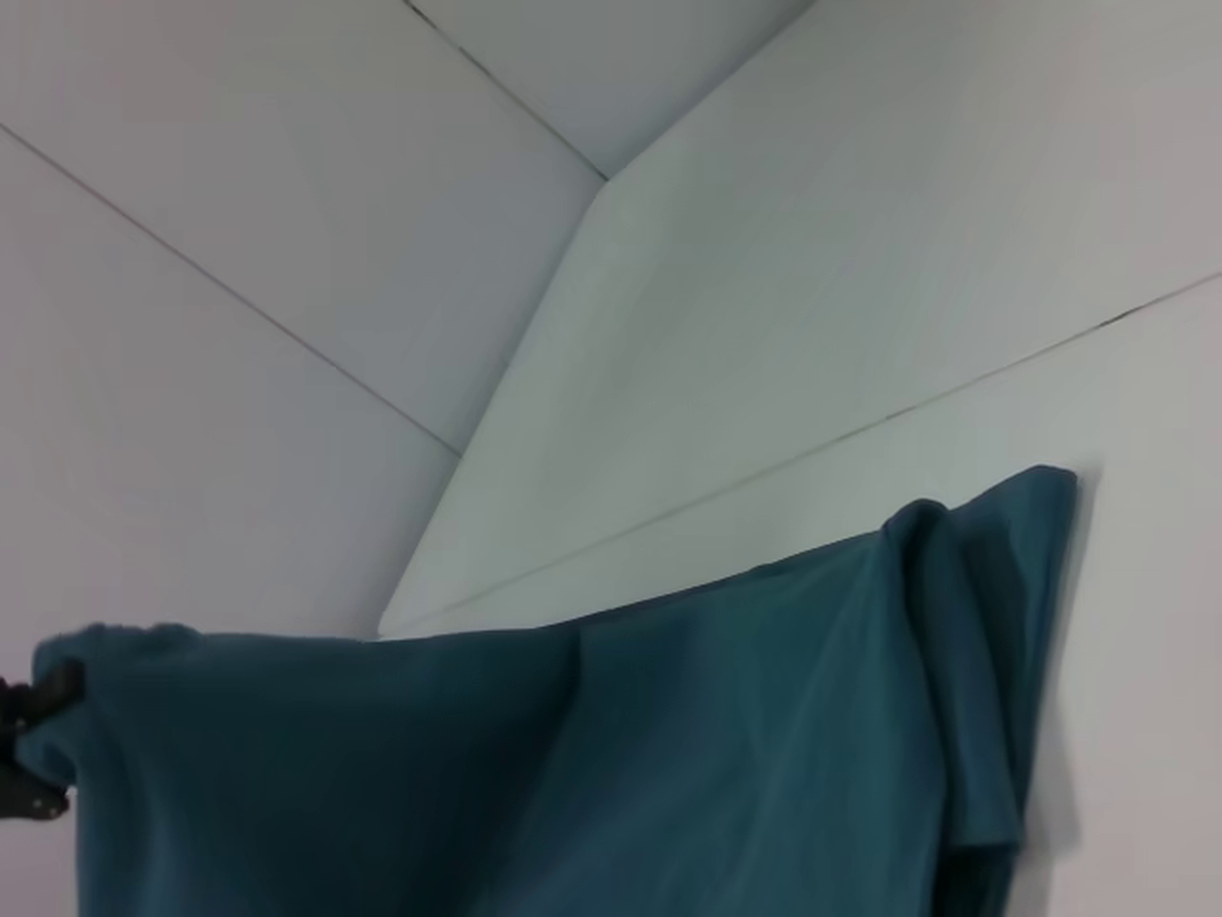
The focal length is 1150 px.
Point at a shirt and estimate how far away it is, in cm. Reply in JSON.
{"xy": [728, 746], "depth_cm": 46.2}
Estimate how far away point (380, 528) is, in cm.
105.2
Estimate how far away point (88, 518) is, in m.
0.908
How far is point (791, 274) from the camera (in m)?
0.724
